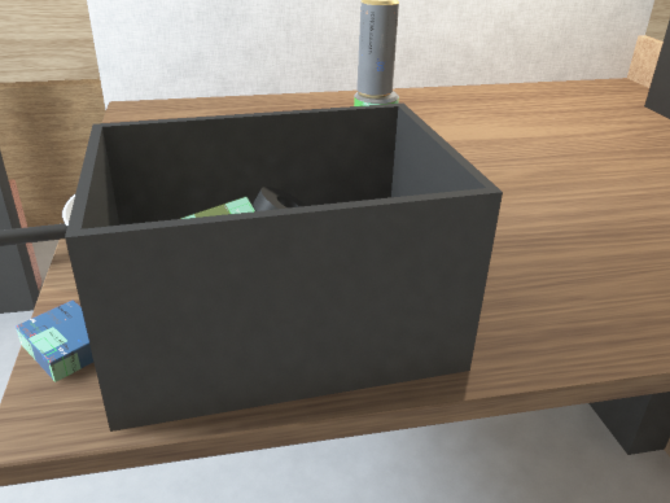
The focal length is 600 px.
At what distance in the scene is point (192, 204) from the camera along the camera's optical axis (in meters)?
0.752

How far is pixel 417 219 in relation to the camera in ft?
1.791

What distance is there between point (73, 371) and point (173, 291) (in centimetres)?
21.5

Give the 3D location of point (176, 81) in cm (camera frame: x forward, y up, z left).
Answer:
(142.3, 41.2, 38.1)

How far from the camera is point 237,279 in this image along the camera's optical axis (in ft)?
1.739

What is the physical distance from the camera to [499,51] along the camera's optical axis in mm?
1554

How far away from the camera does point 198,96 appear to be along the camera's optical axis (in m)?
1.454

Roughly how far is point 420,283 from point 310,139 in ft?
0.855

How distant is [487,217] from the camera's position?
1.854 feet

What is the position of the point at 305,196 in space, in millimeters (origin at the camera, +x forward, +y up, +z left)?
(788, 73, 39)

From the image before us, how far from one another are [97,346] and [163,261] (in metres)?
0.105

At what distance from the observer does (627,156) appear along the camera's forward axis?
119.8cm

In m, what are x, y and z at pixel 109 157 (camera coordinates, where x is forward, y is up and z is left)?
(0.693, 0.110, 0.264)

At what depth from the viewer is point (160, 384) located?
57.0 centimetres

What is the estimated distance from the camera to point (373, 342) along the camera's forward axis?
0.613 meters

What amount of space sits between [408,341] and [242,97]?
100.5cm

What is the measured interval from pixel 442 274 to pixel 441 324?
64 millimetres

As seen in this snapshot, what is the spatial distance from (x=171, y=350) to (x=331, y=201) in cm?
32.9
